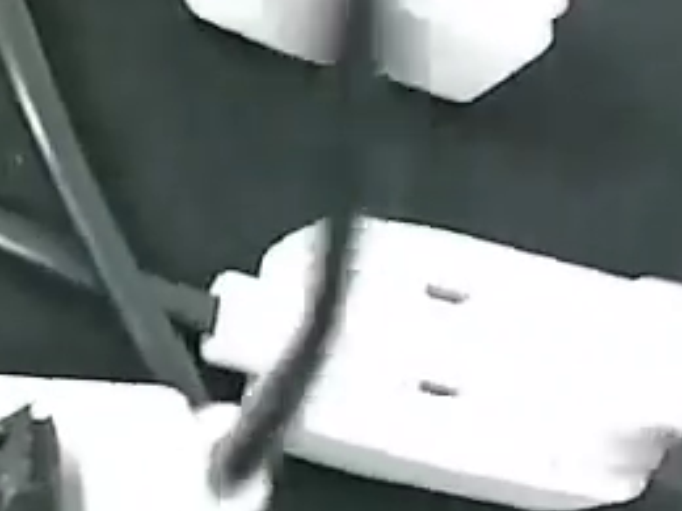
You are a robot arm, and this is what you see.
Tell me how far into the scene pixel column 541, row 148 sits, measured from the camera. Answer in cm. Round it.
Close to 17 cm.
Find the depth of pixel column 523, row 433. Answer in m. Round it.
It's about 0.14 m away.
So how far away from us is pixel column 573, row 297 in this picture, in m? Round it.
About 0.14 m.
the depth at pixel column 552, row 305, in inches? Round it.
Roughly 5 in from the viewpoint.
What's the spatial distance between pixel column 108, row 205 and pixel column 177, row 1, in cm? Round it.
Straight line: 3 cm.
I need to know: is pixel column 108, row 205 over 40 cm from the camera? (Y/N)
N.
